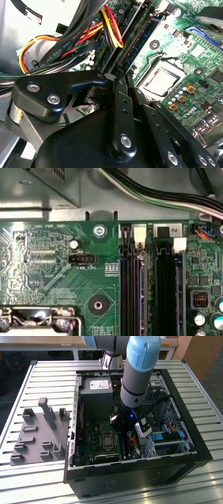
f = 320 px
How far apart, point to point, are the spot at pixel 57,315 and the spot at pixel 143,234, in inches?
Estimated: 2.7 inches.
I want to know how far the spot at pixel 138,185 is from the spot at pixel 32,302. Answer in inches.
That's roughly 3.6 inches.
i need the depth for the spot at pixel 143,234
Answer in inches.
Approximately 6.6 inches.
how far away is the spot at pixel 48,296 from the camera in this shot
Answer in inches.
It's roughly 7.3 inches from the lens.
Distance of the spot at pixel 32,302 from the lens, in inches?
Close to 7.4 inches.
So how far is the spot at pixel 174,239 from the spot at pixel 48,296, in inches?
About 3.2 inches, straight-line.
Camera distance of the spot at pixel 138,185, in inches?
The spot at pixel 138,185 sits about 7.0 inches away.
